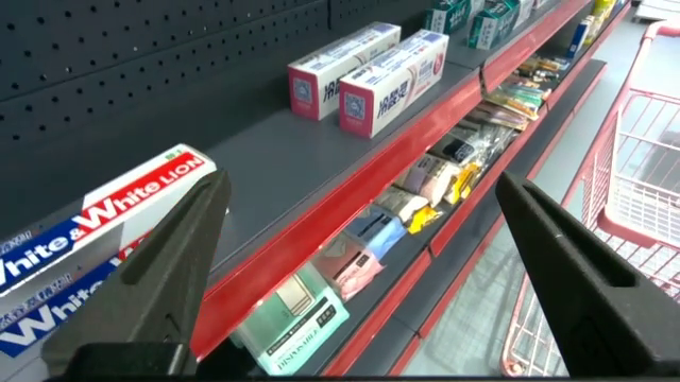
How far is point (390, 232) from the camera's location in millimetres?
790

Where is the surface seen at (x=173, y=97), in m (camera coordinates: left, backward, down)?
(0.229, -0.485, -0.140)

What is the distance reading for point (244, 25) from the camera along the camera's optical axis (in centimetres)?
53.9

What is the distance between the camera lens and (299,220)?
300mm

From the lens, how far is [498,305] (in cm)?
125.8

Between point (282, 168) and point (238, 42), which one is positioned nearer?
point (282, 168)

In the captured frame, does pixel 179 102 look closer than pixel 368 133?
No

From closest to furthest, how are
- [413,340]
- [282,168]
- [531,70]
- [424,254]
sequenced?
[282,168] → [424,254] → [413,340] → [531,70]

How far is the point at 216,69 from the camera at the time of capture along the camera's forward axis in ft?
1.747

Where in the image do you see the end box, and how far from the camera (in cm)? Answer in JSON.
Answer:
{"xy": [96, 248], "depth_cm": 22.1}

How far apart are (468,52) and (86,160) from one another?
552mm

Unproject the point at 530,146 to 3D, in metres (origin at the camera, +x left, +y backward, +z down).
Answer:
(-0.936, -1.699, -0.246)

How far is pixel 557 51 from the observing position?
5.145ft

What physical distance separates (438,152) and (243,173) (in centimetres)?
68.0

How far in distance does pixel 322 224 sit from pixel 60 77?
341 mm

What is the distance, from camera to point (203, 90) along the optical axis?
0.495 m

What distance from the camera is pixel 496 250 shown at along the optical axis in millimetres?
1411

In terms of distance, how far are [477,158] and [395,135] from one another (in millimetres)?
621
